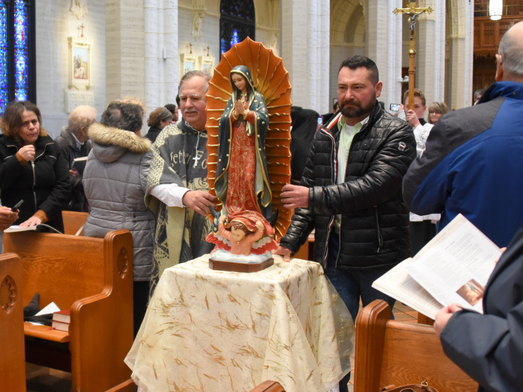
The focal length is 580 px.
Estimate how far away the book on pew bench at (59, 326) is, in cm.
337.5
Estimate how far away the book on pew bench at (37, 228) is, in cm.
370.3
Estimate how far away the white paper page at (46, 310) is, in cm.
361.3
